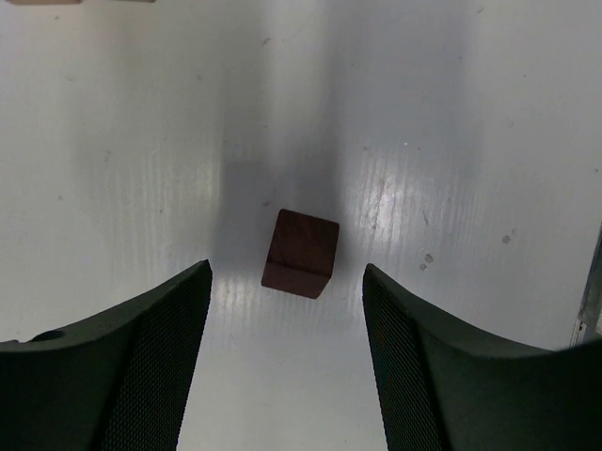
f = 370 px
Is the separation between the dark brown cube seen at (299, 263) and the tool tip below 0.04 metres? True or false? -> true
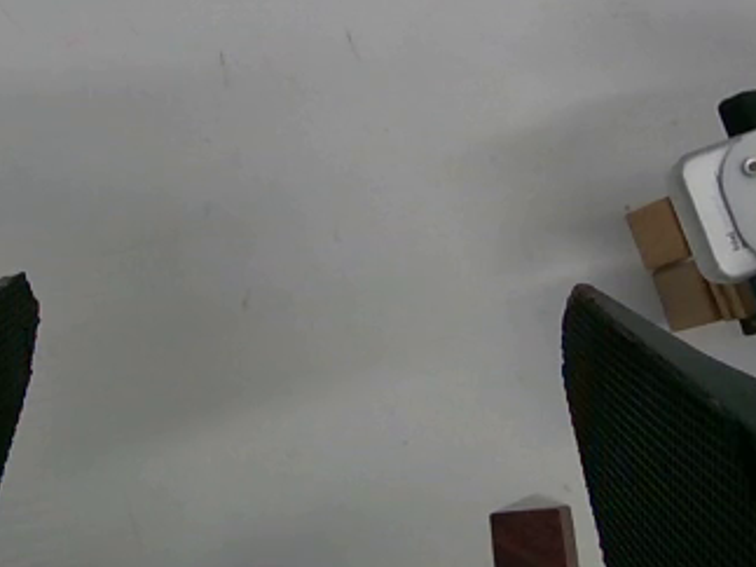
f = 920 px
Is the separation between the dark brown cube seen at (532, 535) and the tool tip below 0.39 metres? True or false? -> true
